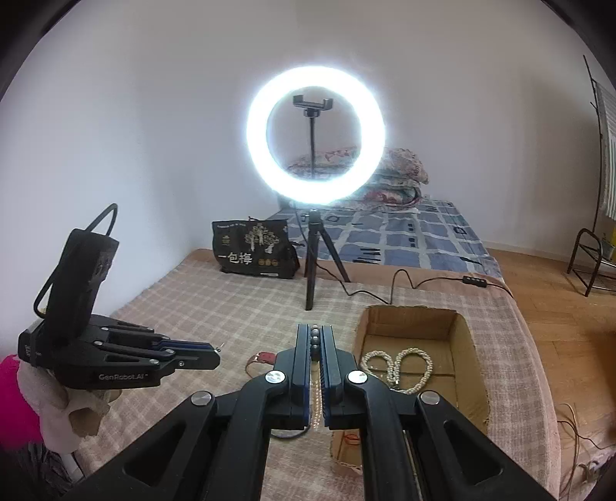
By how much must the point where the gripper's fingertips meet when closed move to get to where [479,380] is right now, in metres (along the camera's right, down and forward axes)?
(0.214, 0.106, 0.088)

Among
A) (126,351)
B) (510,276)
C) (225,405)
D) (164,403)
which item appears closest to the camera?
(225,405)

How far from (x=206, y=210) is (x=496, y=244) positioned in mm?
1851

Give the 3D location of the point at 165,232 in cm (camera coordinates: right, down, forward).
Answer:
(-45.9, -11.3, 65.5)

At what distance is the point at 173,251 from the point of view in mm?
694

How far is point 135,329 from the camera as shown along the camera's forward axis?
0.177 meters

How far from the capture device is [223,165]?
84.5cm

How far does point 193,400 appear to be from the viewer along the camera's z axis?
6.4 centimetres

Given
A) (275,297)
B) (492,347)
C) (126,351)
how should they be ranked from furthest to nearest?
(275,297) > (492,347) > (126,351)

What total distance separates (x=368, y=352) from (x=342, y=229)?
2.132 feet

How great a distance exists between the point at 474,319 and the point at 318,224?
38.1 cm

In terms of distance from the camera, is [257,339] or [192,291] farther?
[192,291]

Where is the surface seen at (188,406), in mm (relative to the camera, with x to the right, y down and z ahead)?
(-40, 46, 61)

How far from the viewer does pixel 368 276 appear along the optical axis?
579 mm

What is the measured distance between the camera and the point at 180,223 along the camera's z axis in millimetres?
706

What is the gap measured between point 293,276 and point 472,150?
57.90 inches

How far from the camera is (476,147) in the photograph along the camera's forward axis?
3.680 ft

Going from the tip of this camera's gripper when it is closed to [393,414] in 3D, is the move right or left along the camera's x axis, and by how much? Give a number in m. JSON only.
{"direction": "right", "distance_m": 0.025}

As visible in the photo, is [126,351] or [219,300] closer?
[126,351]

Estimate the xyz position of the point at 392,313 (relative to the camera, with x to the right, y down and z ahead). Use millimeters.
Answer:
(139, 76, 373)

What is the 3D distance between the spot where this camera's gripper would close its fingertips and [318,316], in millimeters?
336

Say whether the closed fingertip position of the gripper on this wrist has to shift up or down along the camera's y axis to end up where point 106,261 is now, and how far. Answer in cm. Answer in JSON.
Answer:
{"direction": "up", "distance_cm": 4.2}

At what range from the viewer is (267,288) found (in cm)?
56.8

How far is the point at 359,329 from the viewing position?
0.343m

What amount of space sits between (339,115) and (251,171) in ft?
2.715

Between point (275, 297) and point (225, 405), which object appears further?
point (275, 297)

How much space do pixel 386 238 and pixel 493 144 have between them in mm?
1189
